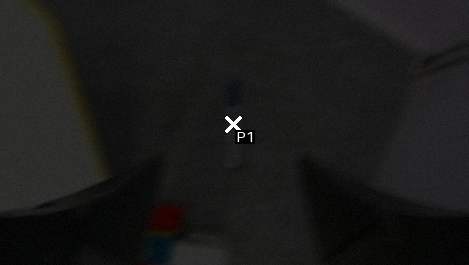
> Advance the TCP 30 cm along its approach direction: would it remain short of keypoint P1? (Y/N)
N
